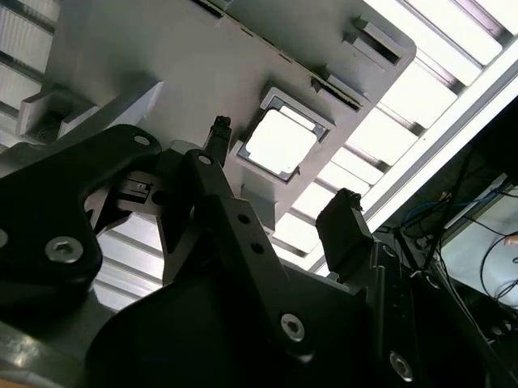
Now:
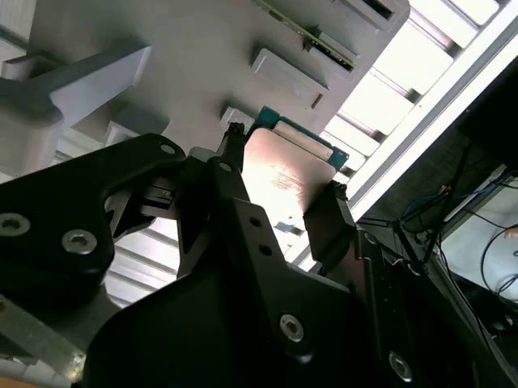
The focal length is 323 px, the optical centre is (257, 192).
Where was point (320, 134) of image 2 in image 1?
[327, 164]
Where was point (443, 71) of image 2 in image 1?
[447, 107]
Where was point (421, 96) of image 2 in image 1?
[425, 130]
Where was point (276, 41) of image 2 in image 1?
[285, 79]
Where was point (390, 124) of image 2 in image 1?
[394, 155]
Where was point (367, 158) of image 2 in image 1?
[371, 186]
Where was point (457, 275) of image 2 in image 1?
[456, 281]
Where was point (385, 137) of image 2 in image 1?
[389, 167]
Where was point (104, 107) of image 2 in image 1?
hidden
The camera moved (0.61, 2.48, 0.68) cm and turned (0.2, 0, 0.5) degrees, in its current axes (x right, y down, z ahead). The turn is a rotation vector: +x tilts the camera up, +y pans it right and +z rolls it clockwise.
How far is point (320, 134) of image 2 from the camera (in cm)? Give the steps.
Same point in image 1: (327, 164)
Lens distortion: small
Corrected for the turn = (327, 164) rotated by (-0.2, 0, -0.5) degrees = (327, 165)
Parallax in y = 165 - 134 = 31 px
Pixels from centre = 165 - 192 = -27 px
Depth = (focal length × move down - pixels from centre × move ahead) / parallax = (323 × 2.48 - (-27) × 0.68) / 31 = (801.04 - (-18.36)) / 31 = 819.4 / 31 = 26.4 cm
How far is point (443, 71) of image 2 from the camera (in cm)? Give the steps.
Same point in image 1: (447, 107)
Lens distortion: small
Corrected for the turn = (447, 107) rotated by (-0.2, 0, -0.5) degrees = (446, 107)
Parallax in y = 107 - 71 = 36 px
Pixels from centre = 107 - 192 = -85 px
Depth = (focal length × move down - pixels from centre × move ahead) / parallax = (323 × 2.48 - (-85) × 0.68) / 36 = (801.04 - (-57.8)) / 36 = 858.84 / 36 = 23.9 cm
